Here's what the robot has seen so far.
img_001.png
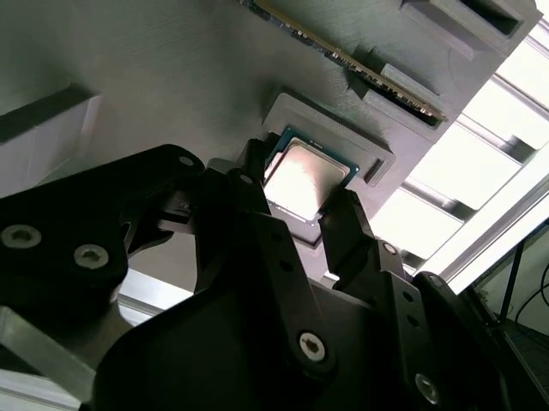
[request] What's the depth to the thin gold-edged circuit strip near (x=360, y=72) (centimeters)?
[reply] 11.6 cm
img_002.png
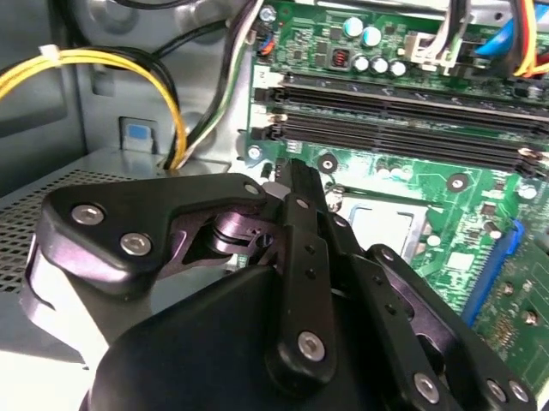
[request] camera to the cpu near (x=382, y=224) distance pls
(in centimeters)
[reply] 20.6 cm
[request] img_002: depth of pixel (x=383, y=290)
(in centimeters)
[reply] 9.1 cm
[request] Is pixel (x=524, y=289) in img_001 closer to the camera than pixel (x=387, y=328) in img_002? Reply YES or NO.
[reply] NO
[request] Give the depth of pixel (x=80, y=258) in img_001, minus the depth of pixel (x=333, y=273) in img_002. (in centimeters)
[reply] -4.1 cm
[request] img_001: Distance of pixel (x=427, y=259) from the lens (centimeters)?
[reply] 19.9 cm
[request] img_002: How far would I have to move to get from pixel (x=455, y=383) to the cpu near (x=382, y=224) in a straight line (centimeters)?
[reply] 12.6 cm
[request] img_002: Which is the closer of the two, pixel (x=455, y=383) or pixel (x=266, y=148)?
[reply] pixel (x=455, y=383)
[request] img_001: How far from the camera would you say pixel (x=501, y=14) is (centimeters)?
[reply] 10.8 cm
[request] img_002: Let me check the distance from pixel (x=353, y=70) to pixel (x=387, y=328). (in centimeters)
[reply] 14.0 cm
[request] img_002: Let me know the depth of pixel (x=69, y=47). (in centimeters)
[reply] 19.4 cm
